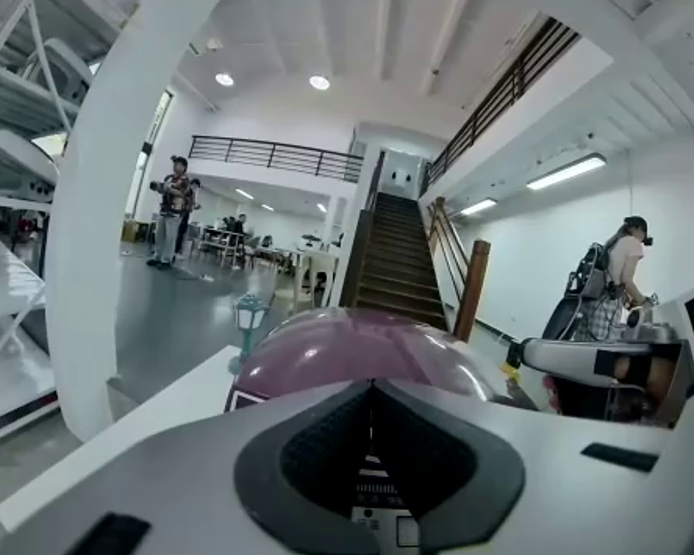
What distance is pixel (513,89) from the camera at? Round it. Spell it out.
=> two hundred five centimetres
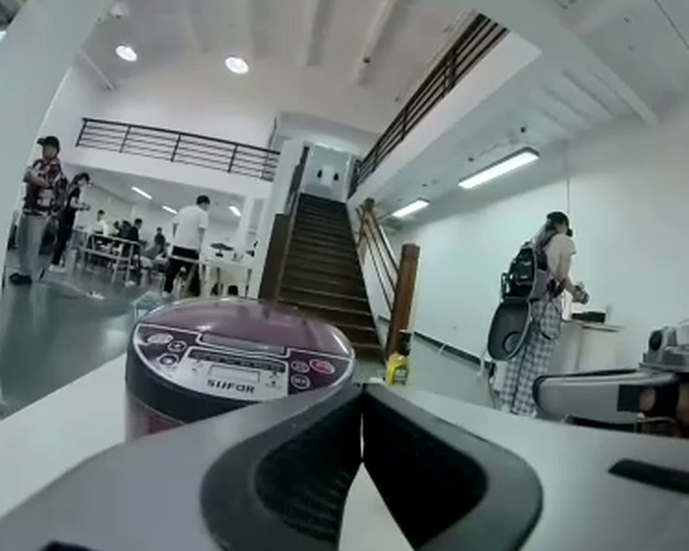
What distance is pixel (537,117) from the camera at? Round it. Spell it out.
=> two hundred eight centimetres
